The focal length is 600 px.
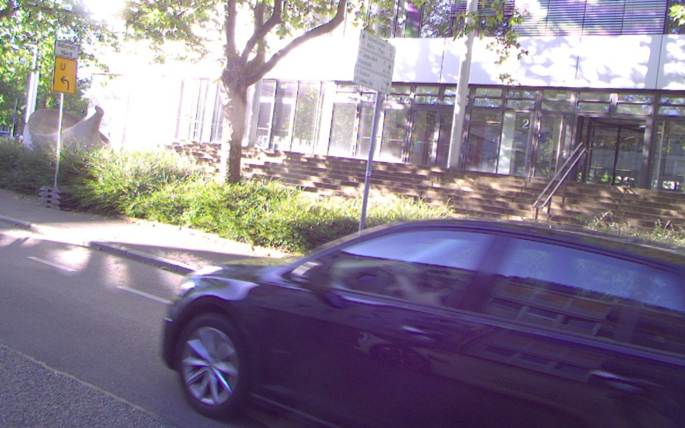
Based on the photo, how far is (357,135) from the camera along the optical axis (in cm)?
2502

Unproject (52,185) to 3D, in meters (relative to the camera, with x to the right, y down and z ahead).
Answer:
(-6.63, -0.64, 14.01)

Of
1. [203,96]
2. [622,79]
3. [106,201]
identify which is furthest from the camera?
[203,96]

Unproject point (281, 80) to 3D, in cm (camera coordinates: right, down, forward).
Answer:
(-273, -585, 2724)

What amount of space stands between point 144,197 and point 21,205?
314 centimetres

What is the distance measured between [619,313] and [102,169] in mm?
11867

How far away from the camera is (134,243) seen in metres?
10.2

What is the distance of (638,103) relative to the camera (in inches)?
838

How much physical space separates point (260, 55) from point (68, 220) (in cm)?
510

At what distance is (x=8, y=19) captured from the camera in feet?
58.4

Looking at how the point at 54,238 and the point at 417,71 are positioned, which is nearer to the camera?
the point at 54,238

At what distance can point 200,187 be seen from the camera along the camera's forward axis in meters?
12.3

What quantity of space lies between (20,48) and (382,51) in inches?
580

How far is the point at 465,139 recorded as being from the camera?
22.3 m

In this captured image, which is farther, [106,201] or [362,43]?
[106,201]

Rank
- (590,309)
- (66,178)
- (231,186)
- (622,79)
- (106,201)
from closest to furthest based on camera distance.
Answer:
1. (590,309)
2. (231,186)
3. (106,201)
4. (66,178)
5. (622,79)

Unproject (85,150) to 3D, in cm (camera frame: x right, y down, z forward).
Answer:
(-681, -164, 1618)

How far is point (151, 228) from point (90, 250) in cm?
220

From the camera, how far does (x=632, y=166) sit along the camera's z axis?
50915 millimetres

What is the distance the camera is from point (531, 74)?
20806 mm

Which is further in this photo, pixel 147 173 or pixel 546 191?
pixel 546 191

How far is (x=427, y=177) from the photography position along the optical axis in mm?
17830

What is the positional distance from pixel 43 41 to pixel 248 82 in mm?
15183
